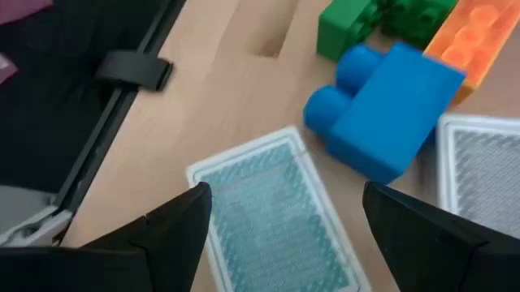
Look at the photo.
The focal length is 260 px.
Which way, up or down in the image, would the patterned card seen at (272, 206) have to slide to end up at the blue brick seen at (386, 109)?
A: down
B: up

B: up

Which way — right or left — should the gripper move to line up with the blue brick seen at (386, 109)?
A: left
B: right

B: right

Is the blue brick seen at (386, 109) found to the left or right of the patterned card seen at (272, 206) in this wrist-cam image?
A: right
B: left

A: right

